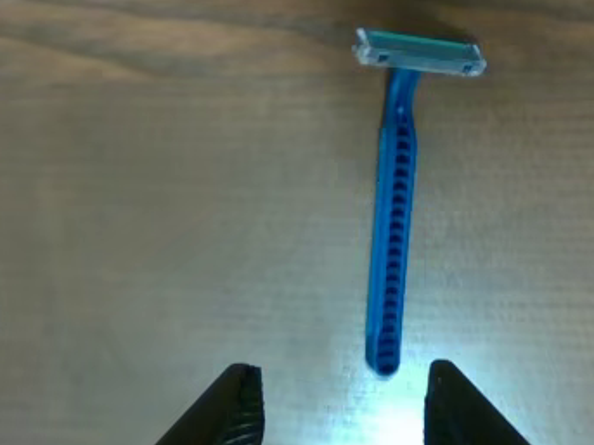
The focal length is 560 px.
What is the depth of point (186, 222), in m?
0.204
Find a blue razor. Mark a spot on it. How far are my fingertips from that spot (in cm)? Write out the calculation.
Where the fingertips would meet: pixel (322, 390), depth ~ 9.5 cm
Blue razor: pixel (411, 54), depth ~ 16.8 cm
Forward = object depth - fingertip depth = 16.8 - 9.5 = 7.3 cm
Right of the fingertips ~ 2.6 cm
Down from the fingertips ~ -7.5 cm
Distance = sqrt(forward**2 + right**2 + down**2) = sqrt(7.3**2 + 2.6**2 + (-7.5)**2) = 10.8 cm
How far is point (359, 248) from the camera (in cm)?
19.8
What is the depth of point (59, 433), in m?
0.220
